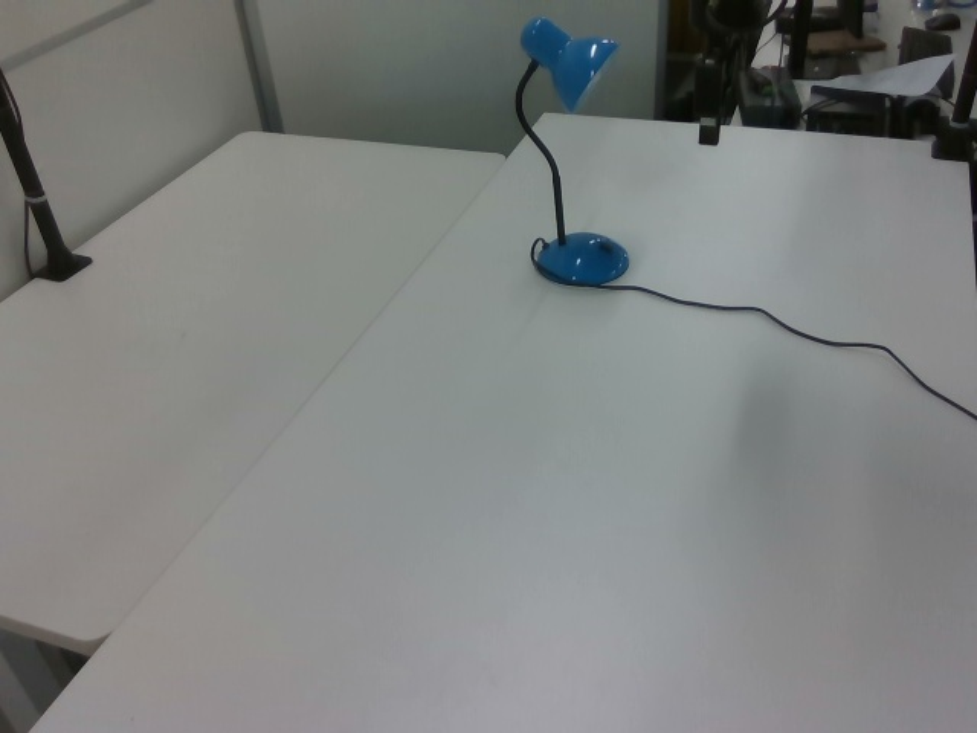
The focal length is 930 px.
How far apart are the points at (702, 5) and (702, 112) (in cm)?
10.6
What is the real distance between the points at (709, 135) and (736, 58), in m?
0.08
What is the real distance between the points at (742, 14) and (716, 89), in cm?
7.5
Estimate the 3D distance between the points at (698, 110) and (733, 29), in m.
0.09
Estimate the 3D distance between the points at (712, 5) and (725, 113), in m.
0.16
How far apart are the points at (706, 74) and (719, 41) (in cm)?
3.8
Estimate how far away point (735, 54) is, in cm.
97.9
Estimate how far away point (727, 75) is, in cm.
98.9
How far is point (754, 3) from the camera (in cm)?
93.6
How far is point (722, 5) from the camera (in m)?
0.93
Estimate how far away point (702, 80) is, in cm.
95.7
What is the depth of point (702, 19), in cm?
95.4
